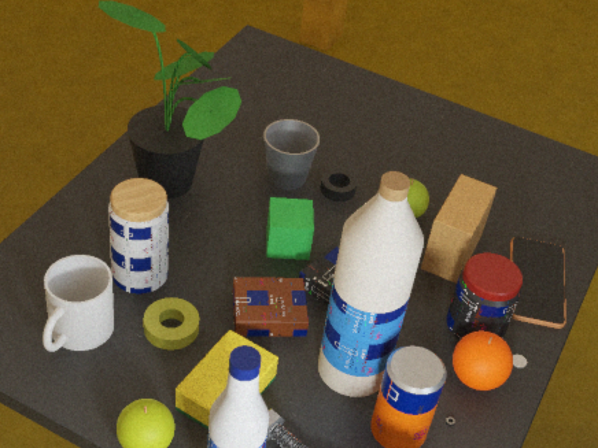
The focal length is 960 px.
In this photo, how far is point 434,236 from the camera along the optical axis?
1.292m

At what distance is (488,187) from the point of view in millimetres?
1334

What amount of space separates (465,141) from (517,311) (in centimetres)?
36.6

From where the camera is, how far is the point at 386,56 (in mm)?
2923

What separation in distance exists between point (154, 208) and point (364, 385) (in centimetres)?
33.0

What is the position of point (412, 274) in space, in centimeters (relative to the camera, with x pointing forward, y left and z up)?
(104.5, -12.2, -5.5)

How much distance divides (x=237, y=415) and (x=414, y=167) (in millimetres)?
668

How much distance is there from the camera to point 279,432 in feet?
3.593

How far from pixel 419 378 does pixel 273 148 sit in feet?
1.497

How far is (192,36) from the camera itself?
9.513 feet

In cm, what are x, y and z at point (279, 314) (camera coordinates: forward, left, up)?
(121.4, 2.5, -11.4)

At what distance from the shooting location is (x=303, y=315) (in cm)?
121.7

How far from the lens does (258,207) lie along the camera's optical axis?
1.395 metres

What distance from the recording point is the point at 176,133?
1.342 meters

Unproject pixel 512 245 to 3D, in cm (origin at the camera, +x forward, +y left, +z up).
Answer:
(138.0, -30.3, -3.1)

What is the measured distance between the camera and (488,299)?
46.61 inches
